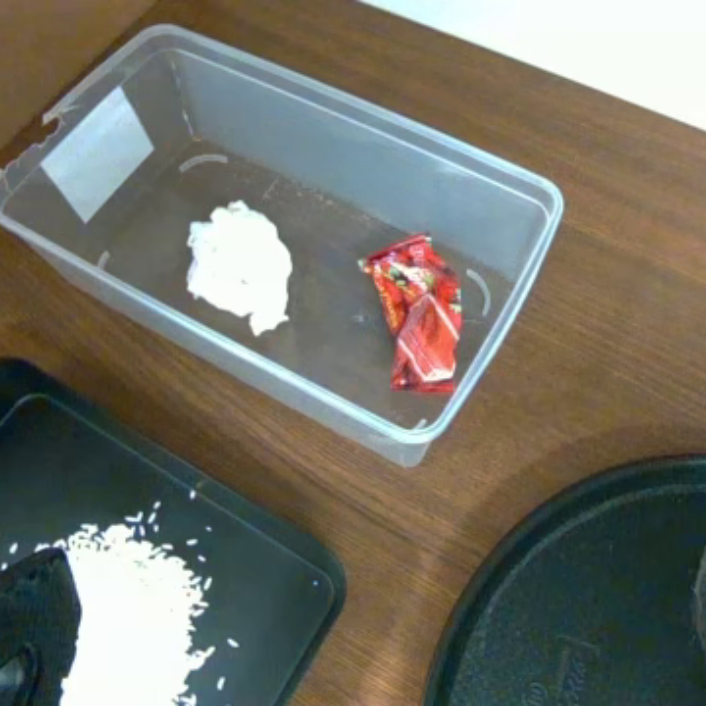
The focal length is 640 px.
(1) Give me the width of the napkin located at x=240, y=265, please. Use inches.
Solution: 2.8 inches.
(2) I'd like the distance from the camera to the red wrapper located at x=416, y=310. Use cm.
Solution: 41.8 centimetres.
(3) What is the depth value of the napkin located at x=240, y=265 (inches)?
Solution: 17.0 inches.
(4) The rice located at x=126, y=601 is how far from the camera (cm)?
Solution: 36.7 centimetres.
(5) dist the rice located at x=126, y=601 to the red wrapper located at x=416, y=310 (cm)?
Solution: 24.7 centimetres.
